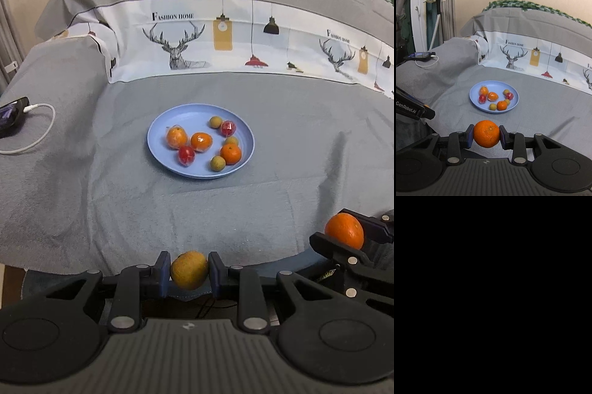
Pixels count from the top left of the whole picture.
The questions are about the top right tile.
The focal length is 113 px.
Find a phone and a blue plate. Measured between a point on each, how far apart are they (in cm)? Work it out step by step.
Phone: pixel (420, 54), depth: about 39.5 cm
Blue plate: pixel (512, 107), depth: about 41.3 cm
Offset in the image plane: about 43.7 cm
Depth offset = 41.3 - 39.5 = 1.8 cm
Total distance = sqrt(offset in the image plane^2 + depth offset^2) = sqrt(43.7^2 + 1.8^2) = 43.7 cm
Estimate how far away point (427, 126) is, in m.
0.333
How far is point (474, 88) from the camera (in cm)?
47.6
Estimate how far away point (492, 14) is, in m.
0.643
